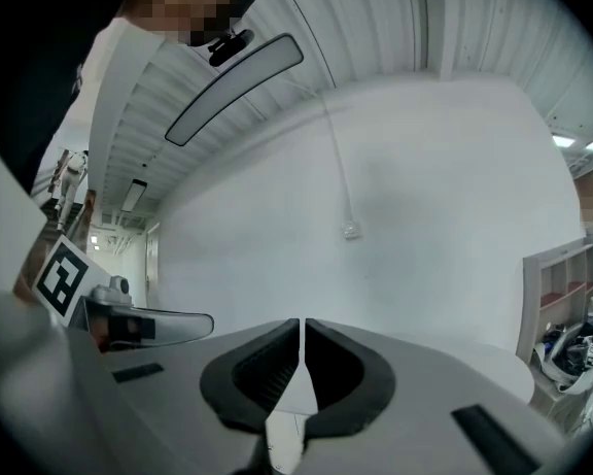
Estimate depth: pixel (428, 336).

0.578 meters.

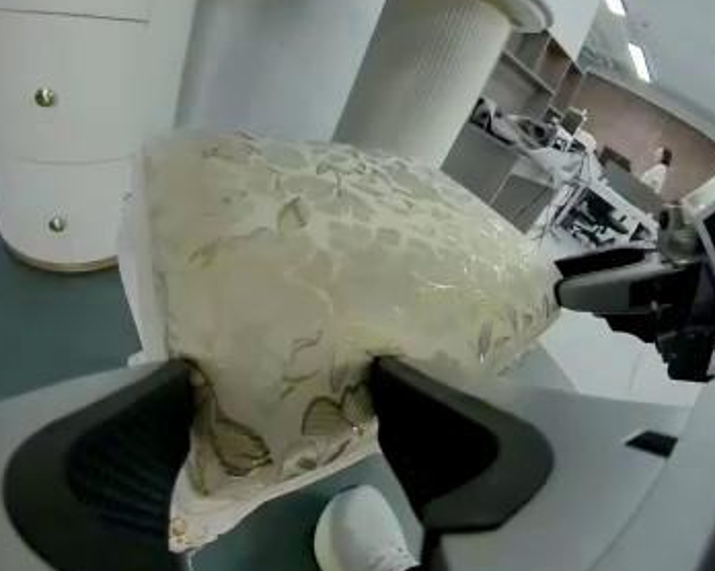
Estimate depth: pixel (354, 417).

0.106 meters.

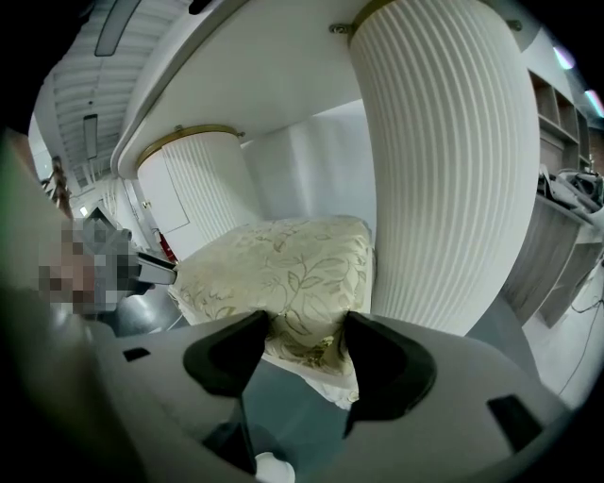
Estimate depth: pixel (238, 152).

0.392 meters.

